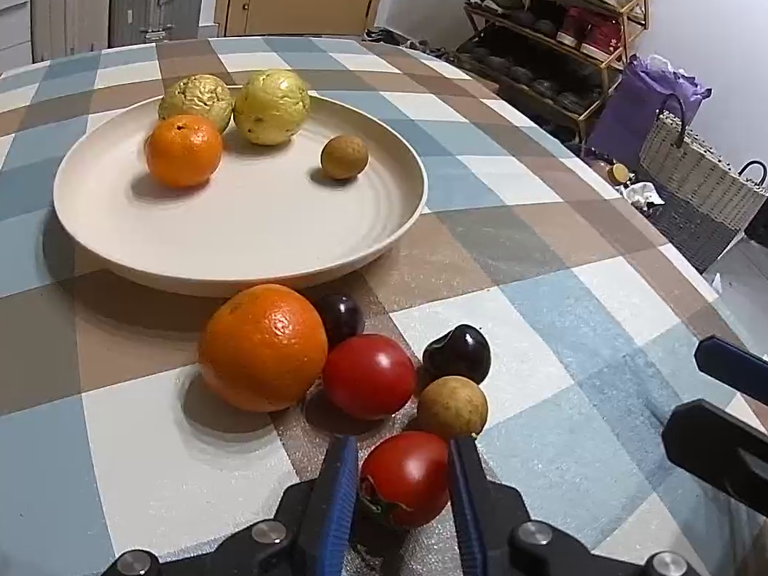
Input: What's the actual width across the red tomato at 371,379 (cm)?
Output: From the image, the width of the red tomato at 371,379 is estimated at 2.9 cm.
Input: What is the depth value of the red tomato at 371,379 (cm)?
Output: The z-distance from the camera to the red tomato at 371,379 is 14.2 cm.
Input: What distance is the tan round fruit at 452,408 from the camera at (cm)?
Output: The tan round fruit at 452,408 lies at roughly 14.3 cm from the camera.
